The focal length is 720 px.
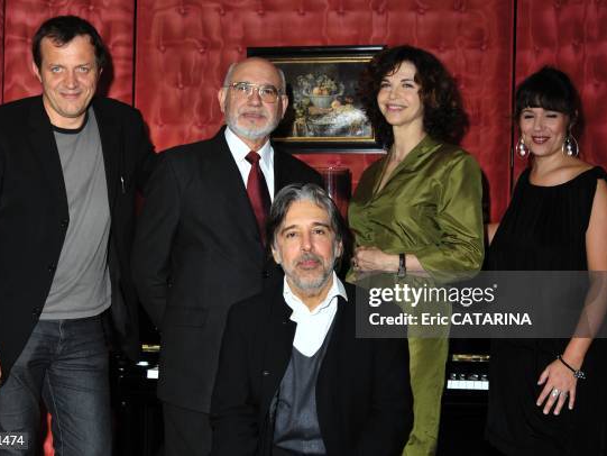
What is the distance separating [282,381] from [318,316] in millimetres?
225

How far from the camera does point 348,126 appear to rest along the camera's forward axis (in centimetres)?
378

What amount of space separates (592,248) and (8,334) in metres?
2.03

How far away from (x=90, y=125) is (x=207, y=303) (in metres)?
0.80

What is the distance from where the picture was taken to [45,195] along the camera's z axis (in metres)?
2.38

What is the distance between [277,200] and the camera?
7.42 ft

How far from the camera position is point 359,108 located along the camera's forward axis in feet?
12.4

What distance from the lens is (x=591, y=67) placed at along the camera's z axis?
11.8 ft

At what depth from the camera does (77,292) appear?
2.47 m

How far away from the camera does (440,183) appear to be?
2493 millimetres

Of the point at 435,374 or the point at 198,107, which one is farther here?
the point at 198,107

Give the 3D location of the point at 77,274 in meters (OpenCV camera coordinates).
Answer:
(-0.78, 0.16, 2.47)

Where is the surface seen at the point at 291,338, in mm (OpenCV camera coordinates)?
(-36, 326, 2117)

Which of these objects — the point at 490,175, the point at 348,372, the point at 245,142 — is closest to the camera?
the point at 348,372

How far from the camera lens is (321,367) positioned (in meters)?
2.09

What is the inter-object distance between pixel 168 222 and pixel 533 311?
1.40 m

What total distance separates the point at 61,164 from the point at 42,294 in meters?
0.45

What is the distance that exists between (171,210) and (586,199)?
1.47 m

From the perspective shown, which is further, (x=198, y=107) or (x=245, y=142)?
(x=198, y=107)

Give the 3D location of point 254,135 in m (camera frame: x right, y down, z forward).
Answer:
(-0.17, -0.32, 2.48)

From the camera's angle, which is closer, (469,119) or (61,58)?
(61,58)

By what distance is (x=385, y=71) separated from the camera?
270 cm

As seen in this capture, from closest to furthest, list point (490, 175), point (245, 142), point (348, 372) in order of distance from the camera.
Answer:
point (348, 372)
point (245, 142)
point (490, 175)
